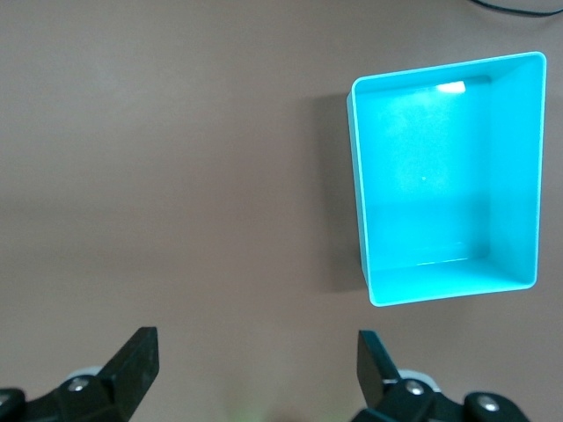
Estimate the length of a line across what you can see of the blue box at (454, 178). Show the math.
Physical size ≈ 31.9 cm
Opposite edges: (445, 65), (465, 294)
Size in the image = sqrt((465 - 445)^2 + (294 - 65)^2) = 230 px
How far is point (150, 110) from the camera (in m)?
0.53
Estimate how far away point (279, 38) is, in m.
0.51
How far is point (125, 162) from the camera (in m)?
0.55
